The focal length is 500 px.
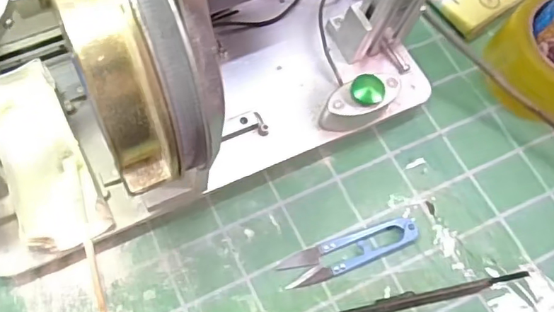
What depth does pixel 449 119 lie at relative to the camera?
1.391 feet

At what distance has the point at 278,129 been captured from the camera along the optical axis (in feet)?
1.231

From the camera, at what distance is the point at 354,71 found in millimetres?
410

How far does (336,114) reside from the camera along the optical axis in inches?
14.34

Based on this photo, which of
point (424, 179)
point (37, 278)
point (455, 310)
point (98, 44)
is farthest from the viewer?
point (424, 179)

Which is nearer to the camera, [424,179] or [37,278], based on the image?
[37,278]

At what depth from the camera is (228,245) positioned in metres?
0.354

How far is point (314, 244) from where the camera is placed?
0.364 m

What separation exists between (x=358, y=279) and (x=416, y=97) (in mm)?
148

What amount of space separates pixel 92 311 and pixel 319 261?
0.532 ft

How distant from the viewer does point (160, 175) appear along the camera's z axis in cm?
22.3

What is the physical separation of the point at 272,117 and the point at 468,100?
16.8 cm

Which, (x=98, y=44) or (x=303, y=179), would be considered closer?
(x=98, y=44)

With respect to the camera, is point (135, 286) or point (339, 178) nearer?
point (135, 286)

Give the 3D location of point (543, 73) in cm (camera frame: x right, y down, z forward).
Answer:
(19.3, -6.0, 40.4)

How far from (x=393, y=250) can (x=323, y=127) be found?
10.2cm

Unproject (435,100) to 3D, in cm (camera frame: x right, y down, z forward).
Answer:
(12.7, -4.4, 43.4)

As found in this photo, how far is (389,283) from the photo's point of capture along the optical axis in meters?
0.363

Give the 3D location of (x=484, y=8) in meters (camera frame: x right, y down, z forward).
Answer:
(0.170, -0.122, 0.454)

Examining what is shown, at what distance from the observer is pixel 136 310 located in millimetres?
325

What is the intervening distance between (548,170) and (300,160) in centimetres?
19.2

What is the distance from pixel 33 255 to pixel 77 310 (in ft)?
0.159

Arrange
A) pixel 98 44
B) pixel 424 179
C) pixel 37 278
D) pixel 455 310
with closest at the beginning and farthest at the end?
pixel 98 44 → pixel 37 278 → pixel 455 310 → pixel 424 179
